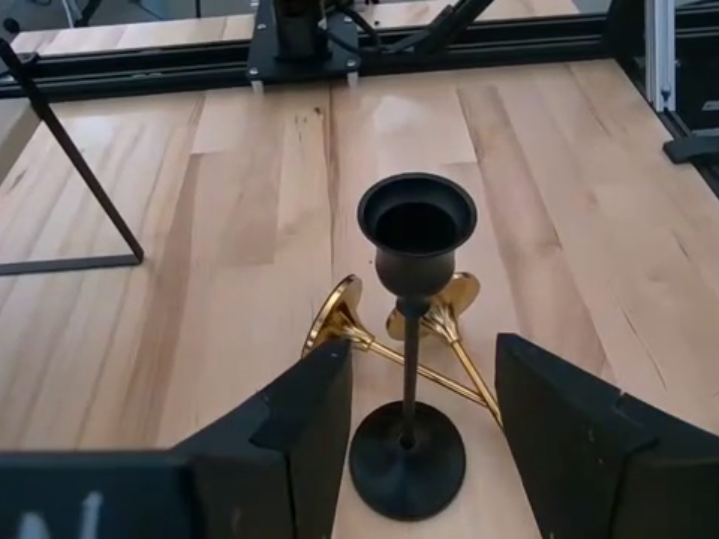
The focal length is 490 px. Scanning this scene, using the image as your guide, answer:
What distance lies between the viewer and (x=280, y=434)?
64 millimetres

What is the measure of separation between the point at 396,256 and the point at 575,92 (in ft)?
1.566

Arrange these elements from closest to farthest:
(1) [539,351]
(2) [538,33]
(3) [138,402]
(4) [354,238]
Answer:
(1) [539,351], (3) [138,402], (4) [354,238], (2) [538,33]

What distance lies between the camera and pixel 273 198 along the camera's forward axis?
0.434 m

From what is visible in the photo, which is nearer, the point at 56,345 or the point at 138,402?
the point at 138,402

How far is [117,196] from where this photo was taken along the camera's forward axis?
0.450 meters

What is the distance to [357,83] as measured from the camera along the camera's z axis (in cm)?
54.1

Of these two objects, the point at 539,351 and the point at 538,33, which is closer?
the point at 539,351

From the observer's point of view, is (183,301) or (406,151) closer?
(183,301)

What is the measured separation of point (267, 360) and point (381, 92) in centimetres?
33.3

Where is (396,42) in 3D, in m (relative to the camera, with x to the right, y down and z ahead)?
(0.043, -0.266, 0.567)

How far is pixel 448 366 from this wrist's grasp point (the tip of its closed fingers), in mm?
219

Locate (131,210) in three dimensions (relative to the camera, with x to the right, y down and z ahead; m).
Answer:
(-0.201, -0.052, 0.437)

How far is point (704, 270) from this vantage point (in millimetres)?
353

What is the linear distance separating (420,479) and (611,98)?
441 mm

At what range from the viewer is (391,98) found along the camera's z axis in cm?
52.1

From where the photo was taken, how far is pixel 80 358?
344 millimetres

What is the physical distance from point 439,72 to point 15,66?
1.341 ft

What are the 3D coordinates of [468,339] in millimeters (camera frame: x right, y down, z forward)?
(75, 48, 331)

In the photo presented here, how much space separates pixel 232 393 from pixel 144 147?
0.299m

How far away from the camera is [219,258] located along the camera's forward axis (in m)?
0.394

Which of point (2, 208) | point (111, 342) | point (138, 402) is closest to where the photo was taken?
point (138, 402)

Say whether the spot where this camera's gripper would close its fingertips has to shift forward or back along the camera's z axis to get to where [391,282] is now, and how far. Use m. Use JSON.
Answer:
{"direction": "forward", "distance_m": 0.030}

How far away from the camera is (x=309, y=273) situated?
1.238 feet

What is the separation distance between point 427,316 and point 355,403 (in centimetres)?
7.3

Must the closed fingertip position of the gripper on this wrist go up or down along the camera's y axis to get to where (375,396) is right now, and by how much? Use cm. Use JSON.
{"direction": "down", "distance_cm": 6.1}

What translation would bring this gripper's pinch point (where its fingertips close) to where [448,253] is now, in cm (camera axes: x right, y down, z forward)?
(0.8, -2.4, 1.9)
